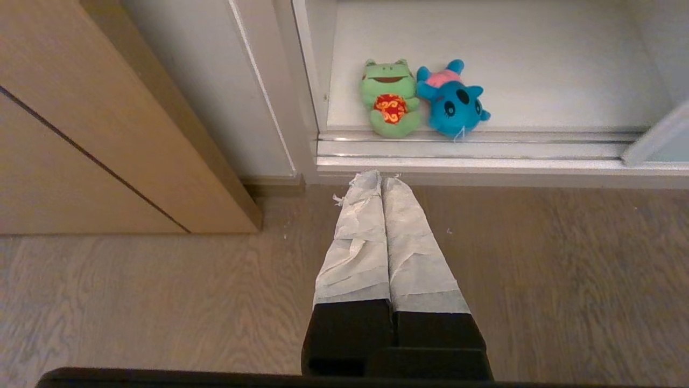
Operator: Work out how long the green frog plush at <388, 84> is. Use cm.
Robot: roughly 16.8cm
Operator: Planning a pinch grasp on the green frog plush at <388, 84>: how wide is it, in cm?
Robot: roughly 11.1cm
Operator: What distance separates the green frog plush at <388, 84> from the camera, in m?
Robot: roughly 0.740m
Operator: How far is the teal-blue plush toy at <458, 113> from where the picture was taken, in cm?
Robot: roughly 69.5cm
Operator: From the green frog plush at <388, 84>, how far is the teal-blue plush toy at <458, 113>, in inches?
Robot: roughly 6.2in
